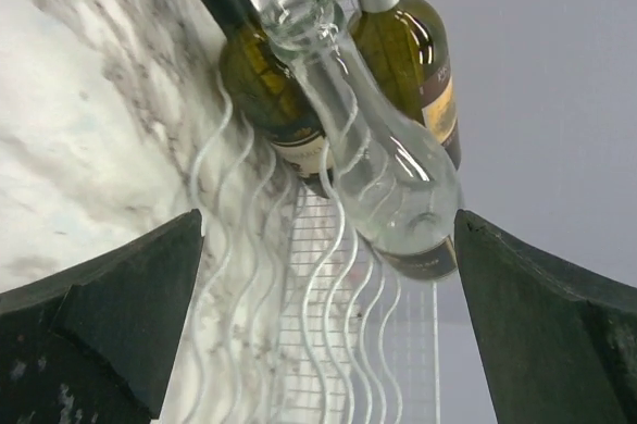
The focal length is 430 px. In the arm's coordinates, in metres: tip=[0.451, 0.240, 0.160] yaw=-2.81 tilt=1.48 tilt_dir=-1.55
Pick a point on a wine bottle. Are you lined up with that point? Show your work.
Wine bottle: pixel (259, 84)
Where the gripper would land if lowered straight down: (32, 248)
Gap right in the picture ≈ 0.097 m
Gap up in the picture ≈ 0.135 m
Picture right, in the arm's axes = (cos(yaw), sin(yaw)) = (cos(-2.81), sin(-2.81)) = (-0.946, -0.326)
Picture up, in the arm's axes = (-sin(yaw), cos(yaw)) = (0.326, -0.946)
Move = gap right × picture right + gap up × picture up = 0.097 × (-0.946, -0.326) + 0.135 × (0.326, -0.946) = (-0.048, -0.159) m
Target = tip + move = (0.451, 0.240) + (-0.048, -0.159) = (0.403, 0.081) m
Length of the move = √((-0.048)² + (-0.159)²) = 0.166 m
Lined up (within 0.02 m)? 0.166 ≥ 0.02, so no
